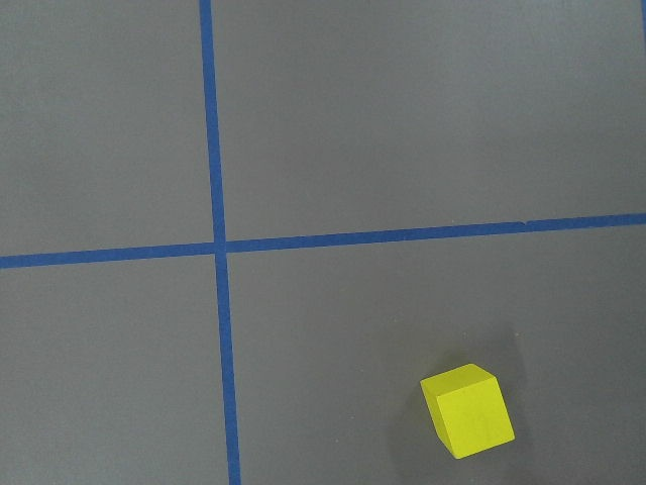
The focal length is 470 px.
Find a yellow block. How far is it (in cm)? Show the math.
Location: (462, 396)
Endpoints: (454, 369), (481, 450)
Span in the image = √((481 − 454)² + (450 − 369)²) = 85 px
Physical span ≈ 6.6 cm
Distance = focal length × physical span / span in the image = 470 × 6.6 / 85 = 36.5 cm
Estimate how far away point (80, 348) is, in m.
0.389
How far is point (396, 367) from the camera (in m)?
0.405
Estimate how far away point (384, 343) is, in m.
0.404
